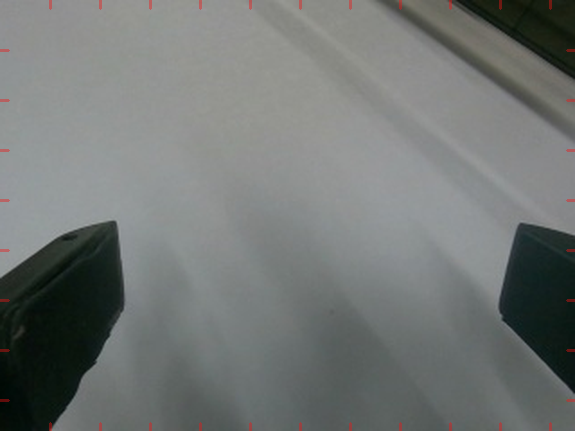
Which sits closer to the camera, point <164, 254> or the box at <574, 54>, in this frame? point <164, 254>
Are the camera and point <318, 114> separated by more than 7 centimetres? yes
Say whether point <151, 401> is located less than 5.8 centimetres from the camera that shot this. no
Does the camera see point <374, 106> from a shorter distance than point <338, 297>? no
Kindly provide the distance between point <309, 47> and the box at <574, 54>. 13.4 centimetres
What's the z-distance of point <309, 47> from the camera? 19.9 centimetres
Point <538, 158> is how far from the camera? 17.6 centimetres
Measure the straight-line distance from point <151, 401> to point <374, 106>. 14.8 centimetres
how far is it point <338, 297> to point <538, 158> 11.6 centimetres
